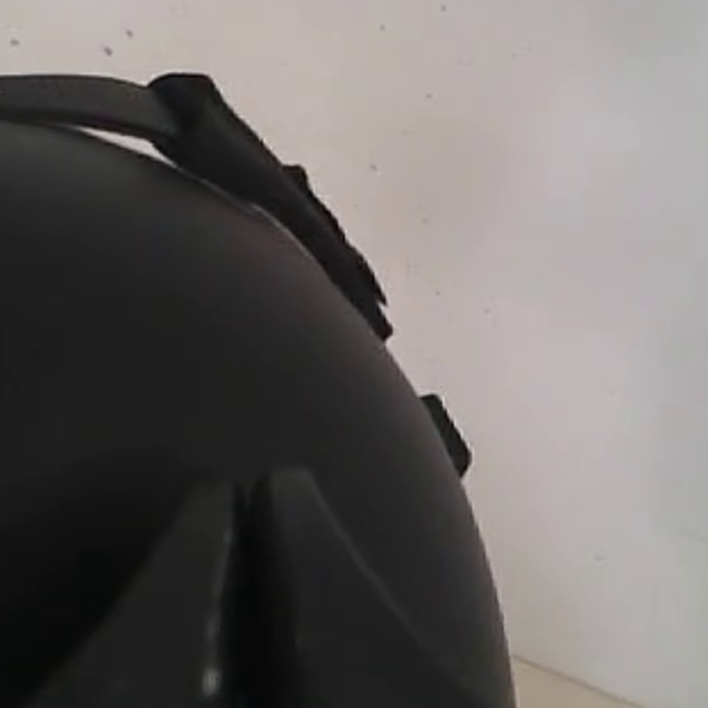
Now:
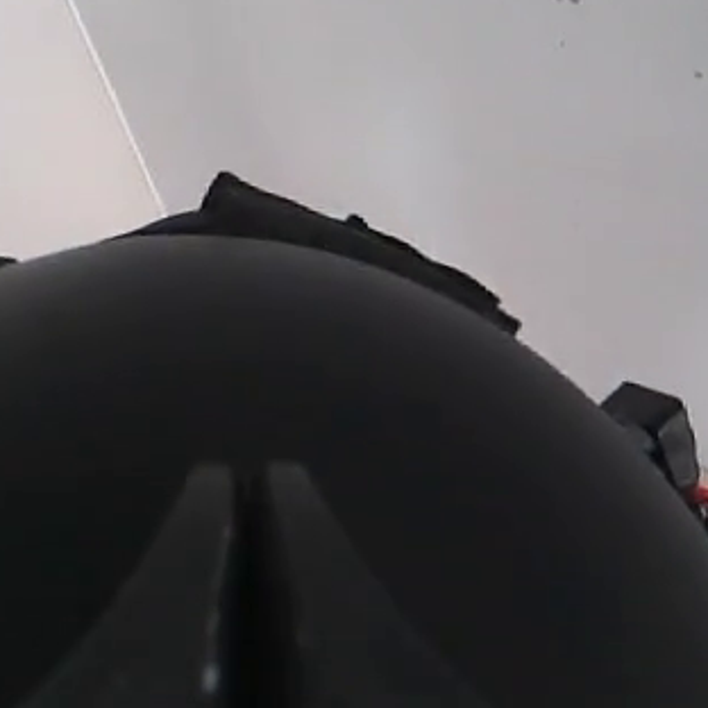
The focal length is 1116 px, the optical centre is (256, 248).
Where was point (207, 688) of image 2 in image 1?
on the gripper
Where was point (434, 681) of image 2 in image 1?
on the gripper
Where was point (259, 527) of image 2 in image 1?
on the gripper
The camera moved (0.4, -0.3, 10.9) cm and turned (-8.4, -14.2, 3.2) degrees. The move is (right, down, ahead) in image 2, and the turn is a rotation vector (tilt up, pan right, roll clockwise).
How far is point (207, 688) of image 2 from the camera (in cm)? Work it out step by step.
In image 1: it moves with the camera, so can't triangulate
Depth by eye ≈ 7.6 cm
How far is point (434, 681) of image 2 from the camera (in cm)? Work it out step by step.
In image 1: it moves with the camera, so can't triangulate
Depth by eye ≈ 7.7 cm
